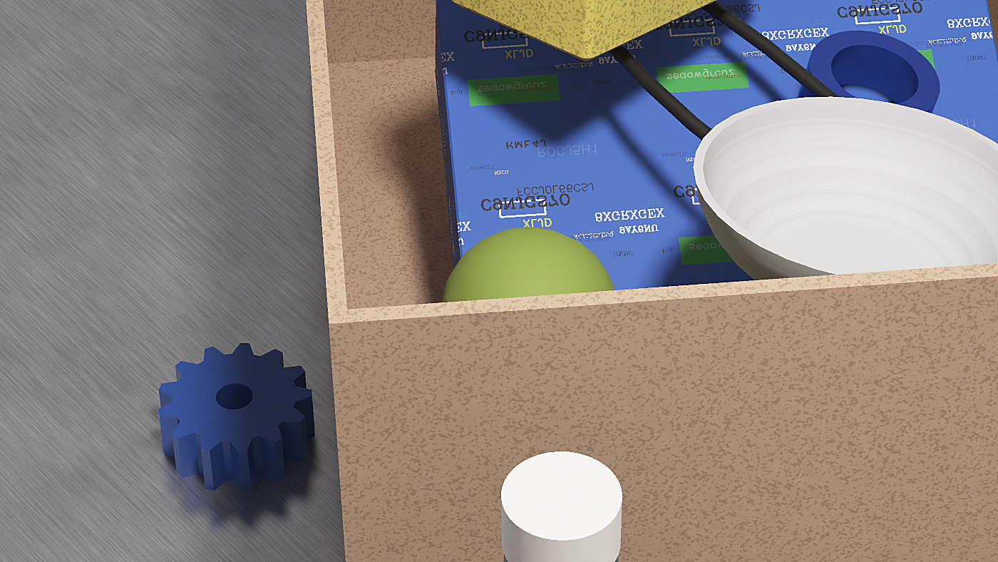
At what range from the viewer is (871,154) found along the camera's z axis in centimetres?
89.9

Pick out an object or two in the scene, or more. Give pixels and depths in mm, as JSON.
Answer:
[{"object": "bowl", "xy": [847, 189], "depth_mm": 897}]

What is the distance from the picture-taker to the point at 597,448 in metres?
0.777

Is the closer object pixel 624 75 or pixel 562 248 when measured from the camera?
pixel 562 248

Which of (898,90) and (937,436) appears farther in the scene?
(898,90)

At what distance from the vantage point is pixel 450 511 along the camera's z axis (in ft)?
2.587

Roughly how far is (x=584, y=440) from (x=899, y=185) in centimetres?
18.0

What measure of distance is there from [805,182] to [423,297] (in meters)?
0.215

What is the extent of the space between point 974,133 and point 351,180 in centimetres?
31.4

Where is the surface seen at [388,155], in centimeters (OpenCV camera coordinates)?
(-4.6, -5.2, 112.6)

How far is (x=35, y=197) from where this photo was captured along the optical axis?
3.652 feet

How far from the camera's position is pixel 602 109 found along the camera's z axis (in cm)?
99.0

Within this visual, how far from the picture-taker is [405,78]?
1.163 metres

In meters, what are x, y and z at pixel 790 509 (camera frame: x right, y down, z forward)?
(0.086, 0.068, 0.802)

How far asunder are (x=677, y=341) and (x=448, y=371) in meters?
0.064

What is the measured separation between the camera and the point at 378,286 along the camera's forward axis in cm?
106.6

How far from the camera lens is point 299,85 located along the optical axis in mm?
1166
